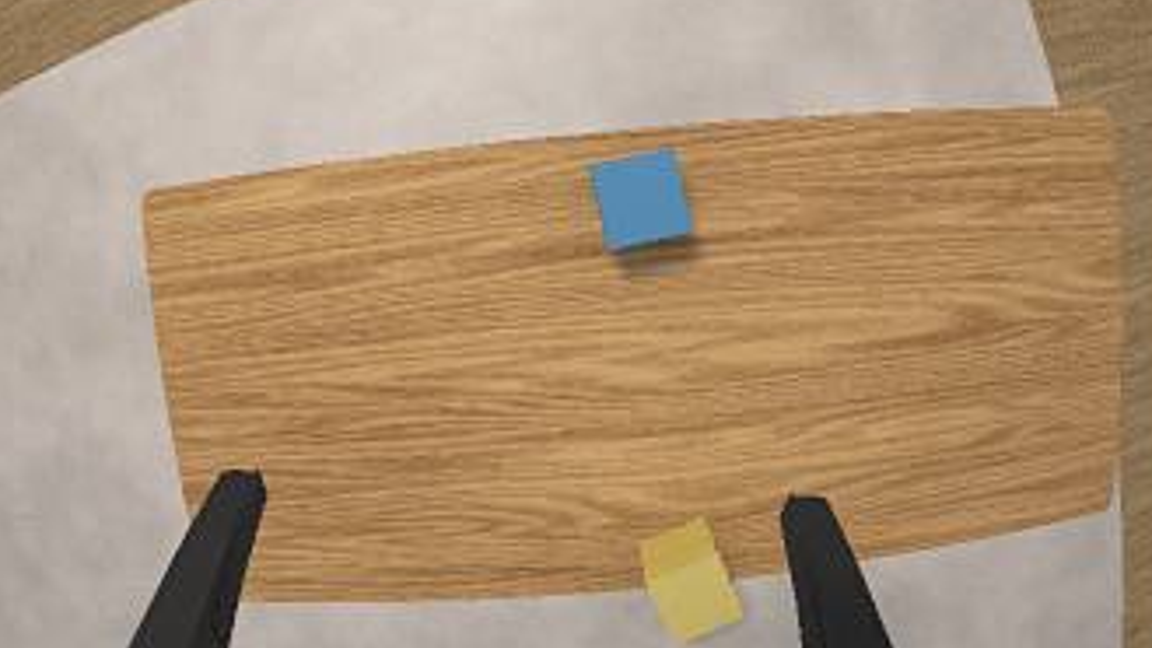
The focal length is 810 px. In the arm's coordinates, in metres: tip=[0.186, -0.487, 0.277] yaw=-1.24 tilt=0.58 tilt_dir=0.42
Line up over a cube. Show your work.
Cube: pixel (642, 197)
Spot straight below the gripper: (567, 298)
Offset right in the image ≈ 0.034 m
Offset up in the image ≈ 0.053 m
Image right, in the arm's axes = (cos(yaw), sin(yaw)) = (cos(-1.24), sin(-1.24)) = (0.325, -0.946)
Image up, in the arm's axes = (-sin(yaw), cos(yaw)) = (0.946, 0.325)
Move = offset right × image right + offset up × image up = 0.034 × (0.325, -0.946) + 0.053 × (0.946, 0.325) = (0.061, -0.015) m
Target = tip + move = (0.186, -0.487) + (0.061, -0.015) = (0.247, -0.502) m
Length of the move = √(0.061² + (-0.015)²) = 0.063 m
Already lined up (within 0.02 m)? 0.063 ≥ 0.02, so no
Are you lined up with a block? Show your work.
Block: pixel (688, 583)
Spot straight below the gripper: (567, 298)
Offset right in the image ≈ 0.068 m
Offset up in the image ≈ -0.133 m
Image right, in the arm's axes = (cos(yaw), sin(yaw)) = (cos(-1.24), sin(-1.24)) = (0.325, -0.946)
Image up, in the arm's axes = (-sin(yaw), cos(yaw)) = (0.946, 0.325)
Move = offset right × image right + offset up × image up = 0.068 × (0.325, -0.946) + (-0.133) × (0.946, 0.325) = (-0.104, -0.108) m
Target = tip + move = (0.186, -0.487) + (-0.104, -0.108) = (0.082, -0.595) m
Length of the move = √((-0.104)² + (-0.108)²) = 0.150 m
Lined up (within 0.02 m)? 0.150 ≥ 0.02, so no
